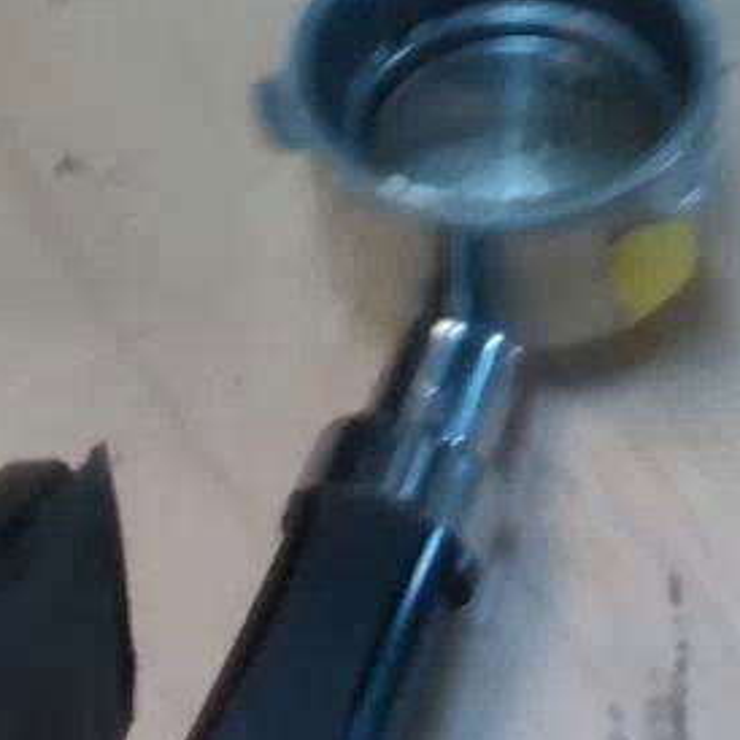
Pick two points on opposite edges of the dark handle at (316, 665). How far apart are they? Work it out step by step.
Physical span: about 2.1 cm
Edges: (242, 632), (409, 707)
Apparent span = sqrt((409 - 242)^2 + (707 - 632)^2) = 183 px
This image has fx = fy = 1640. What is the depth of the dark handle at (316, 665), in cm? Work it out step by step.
Depth = focal length * physical span / apparent span = 1640 * 2.1 / 183 = 18.8 cm
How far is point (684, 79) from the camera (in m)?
0.230
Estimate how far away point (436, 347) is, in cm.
21.7
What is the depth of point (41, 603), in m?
0.093
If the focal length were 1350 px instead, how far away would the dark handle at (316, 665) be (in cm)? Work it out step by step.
Depth = focal length * physical span / apparent span = 1350 * 2.1 / 183 = 15.5 cm
